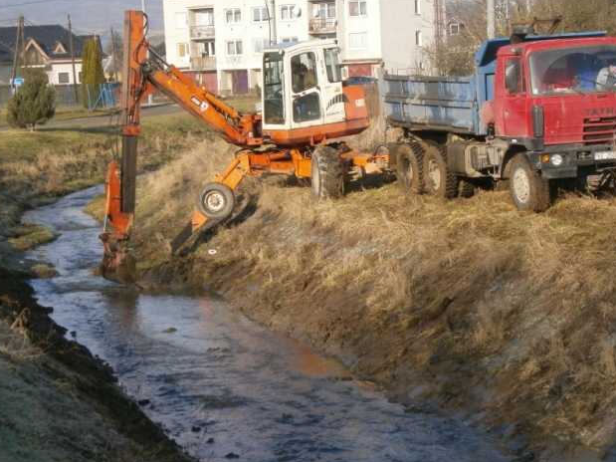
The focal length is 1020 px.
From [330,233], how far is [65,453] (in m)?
11.0

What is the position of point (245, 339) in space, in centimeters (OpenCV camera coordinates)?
(-97, 168, 1591)

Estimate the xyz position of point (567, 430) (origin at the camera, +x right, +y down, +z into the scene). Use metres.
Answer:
(2.52, 1.94, 9.89)

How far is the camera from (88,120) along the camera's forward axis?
56.5m

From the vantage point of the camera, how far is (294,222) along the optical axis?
20.5 meters

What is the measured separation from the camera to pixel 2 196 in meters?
30.4

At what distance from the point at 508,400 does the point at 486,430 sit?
458 mm

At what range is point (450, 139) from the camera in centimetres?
1864

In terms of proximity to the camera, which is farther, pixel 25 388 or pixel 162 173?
pixel 162 173

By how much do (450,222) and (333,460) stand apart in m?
6.76

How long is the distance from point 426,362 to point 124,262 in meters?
8.58

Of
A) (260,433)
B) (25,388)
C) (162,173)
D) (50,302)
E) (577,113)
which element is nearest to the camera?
(25,388)

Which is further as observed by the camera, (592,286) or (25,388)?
(592,286)

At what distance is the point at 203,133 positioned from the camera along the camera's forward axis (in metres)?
51.3

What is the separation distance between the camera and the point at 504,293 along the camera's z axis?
12998 mm

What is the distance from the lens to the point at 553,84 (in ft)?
50.0

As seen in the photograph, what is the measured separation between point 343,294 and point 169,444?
19.0ft

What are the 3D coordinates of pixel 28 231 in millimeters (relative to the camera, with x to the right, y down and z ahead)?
(-6924, 13, 25504)

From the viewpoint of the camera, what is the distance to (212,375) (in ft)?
46.0

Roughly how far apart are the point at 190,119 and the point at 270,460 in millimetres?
43319

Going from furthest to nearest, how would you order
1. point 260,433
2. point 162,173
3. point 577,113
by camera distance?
point 162,173 → point 577,113 → point 260,433

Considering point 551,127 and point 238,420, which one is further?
point 551,127

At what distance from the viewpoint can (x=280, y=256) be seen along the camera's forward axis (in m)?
19.1
